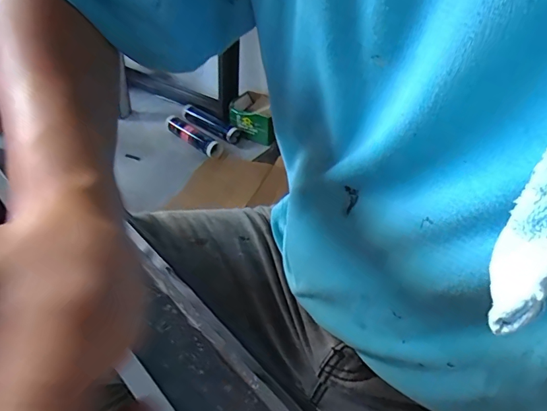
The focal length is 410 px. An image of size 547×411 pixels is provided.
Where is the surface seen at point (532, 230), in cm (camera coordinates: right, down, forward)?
(9.8, 0.9, 15.9)

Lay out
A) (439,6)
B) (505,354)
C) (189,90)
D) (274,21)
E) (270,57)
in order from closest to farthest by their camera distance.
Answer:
(439,6)
(505,354)
(274,21)
(270,57)
(189,90)

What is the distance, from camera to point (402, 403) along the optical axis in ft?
0.972

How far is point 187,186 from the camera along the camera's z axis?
1.058m

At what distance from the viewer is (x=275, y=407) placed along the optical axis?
0.216 m

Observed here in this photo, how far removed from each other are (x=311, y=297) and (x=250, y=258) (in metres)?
0.080

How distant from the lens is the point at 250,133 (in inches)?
46.01

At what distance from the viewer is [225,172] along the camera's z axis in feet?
3.637

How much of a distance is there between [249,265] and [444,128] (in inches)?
8.93

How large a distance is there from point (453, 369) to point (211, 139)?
99.3cm

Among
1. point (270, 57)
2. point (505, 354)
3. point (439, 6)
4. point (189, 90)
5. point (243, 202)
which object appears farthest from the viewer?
point (189, 90)

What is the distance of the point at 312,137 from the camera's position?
0.298 metres

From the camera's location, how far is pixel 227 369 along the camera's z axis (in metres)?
0.234

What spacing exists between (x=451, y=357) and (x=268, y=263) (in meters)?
0.179

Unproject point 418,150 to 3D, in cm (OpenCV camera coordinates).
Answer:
(7.0, -2.7, 20.3)

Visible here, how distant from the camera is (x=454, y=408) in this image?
0.256 m

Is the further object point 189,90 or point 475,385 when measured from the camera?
point 189,90

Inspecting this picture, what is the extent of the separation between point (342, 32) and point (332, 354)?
0.226 metres

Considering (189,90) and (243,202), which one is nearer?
(243,202)

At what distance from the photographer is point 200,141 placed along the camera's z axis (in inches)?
45.67

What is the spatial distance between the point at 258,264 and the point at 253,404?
0.167 metres

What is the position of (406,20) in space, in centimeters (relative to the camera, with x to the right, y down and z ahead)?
(6.0, -8.4, 19.0)

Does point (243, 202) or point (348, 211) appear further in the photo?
point (243, 202)
